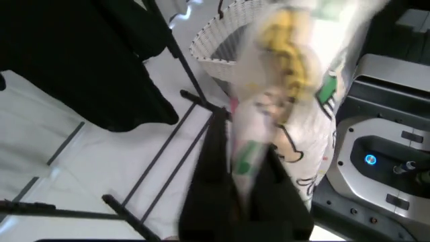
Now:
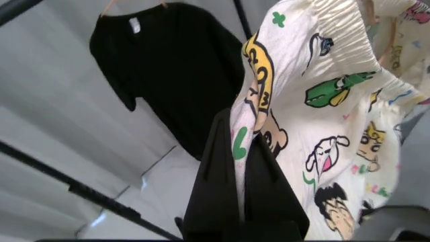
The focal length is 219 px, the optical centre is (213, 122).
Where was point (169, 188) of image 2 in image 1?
[89, 168]
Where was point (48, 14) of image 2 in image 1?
out of view
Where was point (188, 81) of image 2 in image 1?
[71, 44]
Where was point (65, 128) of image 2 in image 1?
out of view
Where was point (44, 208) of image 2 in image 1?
out of view
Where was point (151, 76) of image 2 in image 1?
[15, 41]
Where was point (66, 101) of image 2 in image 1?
out of view
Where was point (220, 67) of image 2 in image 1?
[106, 23]
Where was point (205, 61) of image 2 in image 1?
[85, 16]
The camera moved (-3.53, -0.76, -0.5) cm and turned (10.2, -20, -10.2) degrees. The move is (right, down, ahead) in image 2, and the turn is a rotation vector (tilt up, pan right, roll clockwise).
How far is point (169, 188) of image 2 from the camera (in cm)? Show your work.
Same point in image 1: (89, 168)
Lens distortion: small
Without the rotation = (89, 168) rotated by (-10.2, 20, 10.2) degrees = (164, 187)
Shift in x = 164 − 169 = -5 px, too small to triangulate
Depth by eye ≈ 140.5 cm
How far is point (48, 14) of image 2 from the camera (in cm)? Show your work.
Same point in image 1: out of view, so can't triangulate
Depth by eye ≈ 89.7 cm
